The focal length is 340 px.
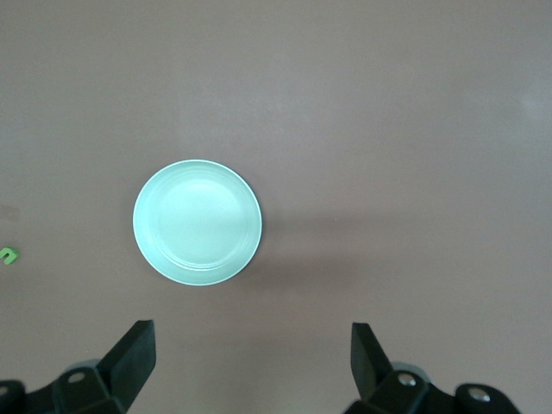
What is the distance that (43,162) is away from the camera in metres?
0.522

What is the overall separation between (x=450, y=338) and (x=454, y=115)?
1.214 ft

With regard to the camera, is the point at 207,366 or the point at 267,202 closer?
the point at 267,202

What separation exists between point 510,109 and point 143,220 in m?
0.599

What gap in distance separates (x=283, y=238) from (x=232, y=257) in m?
0.087

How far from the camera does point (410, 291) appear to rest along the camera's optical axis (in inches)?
21.76

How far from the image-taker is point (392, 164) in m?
0.527

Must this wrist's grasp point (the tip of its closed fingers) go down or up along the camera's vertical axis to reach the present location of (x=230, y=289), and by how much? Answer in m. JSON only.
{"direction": "down", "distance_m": 0.074}

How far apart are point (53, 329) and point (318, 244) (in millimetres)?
471

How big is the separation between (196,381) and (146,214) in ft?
0.994

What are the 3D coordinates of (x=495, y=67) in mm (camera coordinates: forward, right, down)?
(509, 334, -217)

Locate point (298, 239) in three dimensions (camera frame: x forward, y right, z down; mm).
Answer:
(542, 33, 50)

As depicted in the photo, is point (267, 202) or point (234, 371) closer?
point (267, 202)

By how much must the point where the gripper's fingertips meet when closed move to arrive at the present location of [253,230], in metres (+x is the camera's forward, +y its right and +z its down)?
(0.358, -0.028, -0.025)

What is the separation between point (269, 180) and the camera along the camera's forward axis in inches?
20.85

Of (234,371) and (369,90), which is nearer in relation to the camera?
(369,90)

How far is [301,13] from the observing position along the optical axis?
0.495 meters

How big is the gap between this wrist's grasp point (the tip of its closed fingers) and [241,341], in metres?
0.437

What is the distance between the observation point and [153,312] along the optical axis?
1.829ft

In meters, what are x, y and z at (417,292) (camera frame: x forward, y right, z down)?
(0.553, 0.232, 0.141)

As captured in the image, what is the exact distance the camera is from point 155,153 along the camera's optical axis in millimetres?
522

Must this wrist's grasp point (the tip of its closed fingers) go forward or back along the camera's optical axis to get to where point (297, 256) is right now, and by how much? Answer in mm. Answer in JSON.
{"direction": "forward", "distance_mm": 382}

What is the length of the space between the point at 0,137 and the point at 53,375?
406 millimetres

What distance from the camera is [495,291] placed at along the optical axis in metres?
0.553

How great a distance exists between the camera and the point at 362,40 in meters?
0.502
